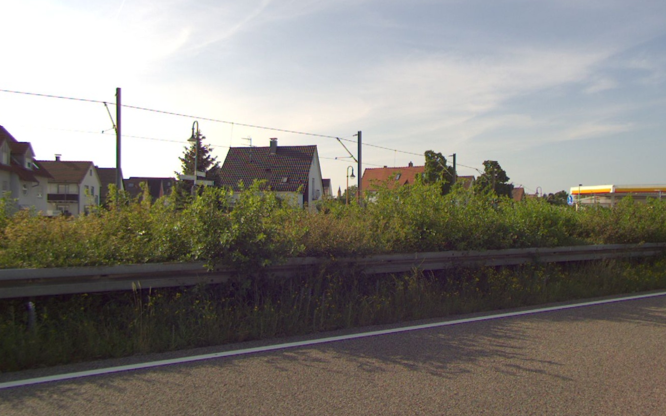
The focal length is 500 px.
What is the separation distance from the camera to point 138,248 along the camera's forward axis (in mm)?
5857

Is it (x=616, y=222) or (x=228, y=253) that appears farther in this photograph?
(x=616, y=222)

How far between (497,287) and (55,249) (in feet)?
21.0

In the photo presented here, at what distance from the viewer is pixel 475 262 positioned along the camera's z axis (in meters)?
8.32

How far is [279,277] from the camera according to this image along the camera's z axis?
626 centimetres

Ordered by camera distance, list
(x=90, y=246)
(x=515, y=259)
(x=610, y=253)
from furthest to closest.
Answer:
(x=610, y=253) > (x=515, y=259) > (x=90, y=246)

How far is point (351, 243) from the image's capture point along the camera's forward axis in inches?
278

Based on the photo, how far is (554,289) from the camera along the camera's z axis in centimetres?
867

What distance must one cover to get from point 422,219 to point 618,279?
4316mm

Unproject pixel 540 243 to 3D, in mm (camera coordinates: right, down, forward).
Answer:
(3860, 644, 9405)

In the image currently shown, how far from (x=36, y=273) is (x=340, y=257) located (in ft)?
12.1

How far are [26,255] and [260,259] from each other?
2458 mm

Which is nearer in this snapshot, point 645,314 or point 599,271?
point 645,314

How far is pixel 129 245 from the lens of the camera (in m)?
5.73

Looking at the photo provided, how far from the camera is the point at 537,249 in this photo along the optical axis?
9.50 meters

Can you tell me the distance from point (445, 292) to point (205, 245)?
148 inches

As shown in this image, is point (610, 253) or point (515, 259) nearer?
point (515, 259)

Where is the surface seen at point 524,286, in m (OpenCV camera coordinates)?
(3.09, 1.21, 8.16)

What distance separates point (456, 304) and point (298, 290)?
2497 mm

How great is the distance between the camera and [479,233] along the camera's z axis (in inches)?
319

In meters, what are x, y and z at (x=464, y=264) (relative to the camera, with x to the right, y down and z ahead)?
(2.15, 0.90, 8.26)

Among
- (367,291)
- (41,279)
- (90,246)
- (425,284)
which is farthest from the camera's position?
(425,284)

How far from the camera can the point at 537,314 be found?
22.8 feet
